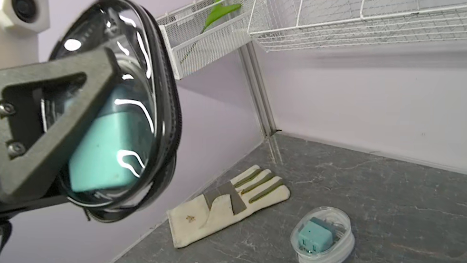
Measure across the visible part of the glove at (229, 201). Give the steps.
Actual size ≈ 26.0 cm
Edge pixels: (170, 229), (281, 177)
Size in pixels = √((281 - 170)² + (229 - 177)²) = 123 px
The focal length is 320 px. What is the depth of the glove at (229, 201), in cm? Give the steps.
Distance from the camera = focal length × actual size / size in pixels = 320 × 26.0 / 123 = 67.6 cm
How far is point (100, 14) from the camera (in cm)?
16.5
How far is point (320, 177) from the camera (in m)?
0.673
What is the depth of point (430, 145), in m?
0.586
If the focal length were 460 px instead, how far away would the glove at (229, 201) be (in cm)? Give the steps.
Distance from the camera = focal length × actual size / size in pixels = 460 × 26.0 / 123 = 97.2 cm
